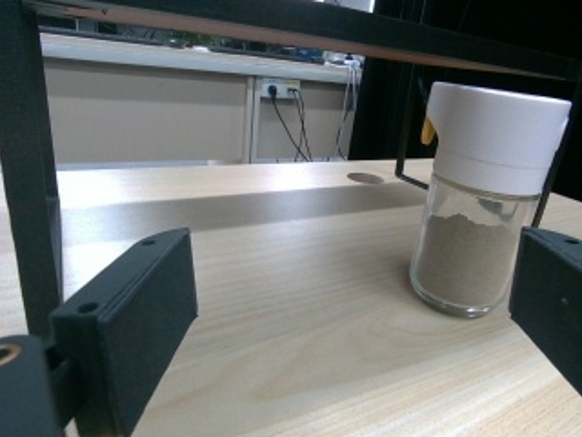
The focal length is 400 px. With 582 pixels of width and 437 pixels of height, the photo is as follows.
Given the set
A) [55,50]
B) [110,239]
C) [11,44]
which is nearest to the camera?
[11,44]

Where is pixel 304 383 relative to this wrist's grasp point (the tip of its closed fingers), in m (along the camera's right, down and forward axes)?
(-0.013, 0.056, 0.039)

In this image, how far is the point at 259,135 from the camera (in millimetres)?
1508

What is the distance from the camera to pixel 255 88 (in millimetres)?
1430

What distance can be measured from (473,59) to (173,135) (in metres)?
1.264

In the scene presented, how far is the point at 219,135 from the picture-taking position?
144.3 centimetres

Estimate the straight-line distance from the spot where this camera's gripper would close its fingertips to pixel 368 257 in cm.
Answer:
15.0

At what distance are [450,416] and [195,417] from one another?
0.091m

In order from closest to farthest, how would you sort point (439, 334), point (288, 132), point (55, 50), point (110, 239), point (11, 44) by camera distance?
point (11, 44) → point (439, 334) → point (110, 239) → point (55, 50) → point (288, 132)

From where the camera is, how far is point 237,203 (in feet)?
1.084

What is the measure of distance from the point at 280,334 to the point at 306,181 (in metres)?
0.250

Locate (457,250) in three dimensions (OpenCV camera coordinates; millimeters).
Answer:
(79, 15, 181)

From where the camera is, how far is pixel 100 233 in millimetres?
262

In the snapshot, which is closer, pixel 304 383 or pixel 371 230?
pixel 304 383

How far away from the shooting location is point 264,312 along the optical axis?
19.3cm

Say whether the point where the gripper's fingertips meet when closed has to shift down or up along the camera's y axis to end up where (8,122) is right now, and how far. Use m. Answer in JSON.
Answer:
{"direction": "up", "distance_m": 0.037}

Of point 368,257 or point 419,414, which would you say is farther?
point 368,257

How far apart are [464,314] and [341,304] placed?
0.063m

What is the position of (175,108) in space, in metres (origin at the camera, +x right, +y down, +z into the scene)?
(-0.380, -0.365, 1.341)

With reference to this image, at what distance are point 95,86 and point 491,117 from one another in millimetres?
1303

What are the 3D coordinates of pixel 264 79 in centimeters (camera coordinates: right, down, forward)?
(-9.2, -50.0, 143.3)

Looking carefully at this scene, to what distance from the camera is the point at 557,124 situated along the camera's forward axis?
0.150 metres

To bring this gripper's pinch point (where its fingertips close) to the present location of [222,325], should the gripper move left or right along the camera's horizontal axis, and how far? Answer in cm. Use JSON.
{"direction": "left", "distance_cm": 4.9}

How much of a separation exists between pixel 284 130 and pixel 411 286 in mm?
1380

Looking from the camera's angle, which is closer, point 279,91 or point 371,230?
point 371,230

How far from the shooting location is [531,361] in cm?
17.0

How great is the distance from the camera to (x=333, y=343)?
0.175m
